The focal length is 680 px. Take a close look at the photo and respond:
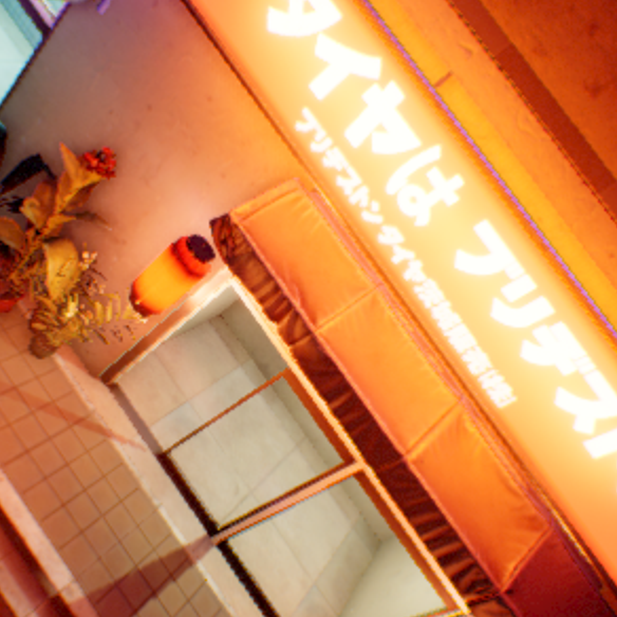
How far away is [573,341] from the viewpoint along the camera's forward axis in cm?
564

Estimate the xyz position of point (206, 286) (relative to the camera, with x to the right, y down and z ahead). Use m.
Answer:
(-1.14, -0.24, 7.24)

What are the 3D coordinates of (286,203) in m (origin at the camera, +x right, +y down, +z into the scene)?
(-0.23, -0.95, 6.21)

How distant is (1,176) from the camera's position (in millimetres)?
7919

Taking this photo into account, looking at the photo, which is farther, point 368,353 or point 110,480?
point 110,480

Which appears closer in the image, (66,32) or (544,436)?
(544,436)

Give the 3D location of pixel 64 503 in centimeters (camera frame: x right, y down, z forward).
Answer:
(-264, 210, 695)

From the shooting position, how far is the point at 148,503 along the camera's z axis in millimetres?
7783

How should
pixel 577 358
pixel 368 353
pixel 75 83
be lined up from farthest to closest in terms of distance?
pixel 75 83 > pixel 368 353 > pixel 577 358

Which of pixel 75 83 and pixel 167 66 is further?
pixel 75 83

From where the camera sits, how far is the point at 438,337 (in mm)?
6071

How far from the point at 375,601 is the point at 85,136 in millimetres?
6811

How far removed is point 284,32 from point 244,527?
540 centimetres

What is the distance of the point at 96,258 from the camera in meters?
7.65

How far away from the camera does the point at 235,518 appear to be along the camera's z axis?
26.5 feet

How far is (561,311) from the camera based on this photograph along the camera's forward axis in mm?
5621

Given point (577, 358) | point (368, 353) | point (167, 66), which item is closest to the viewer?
point (577, 358)

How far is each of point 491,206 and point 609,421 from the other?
77.4 inches

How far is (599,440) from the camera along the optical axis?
227 inches

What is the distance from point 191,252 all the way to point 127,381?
3.09 metres

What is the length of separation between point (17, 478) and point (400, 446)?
3.94 m

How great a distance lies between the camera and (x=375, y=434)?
5790mm

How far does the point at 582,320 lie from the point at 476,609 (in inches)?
101
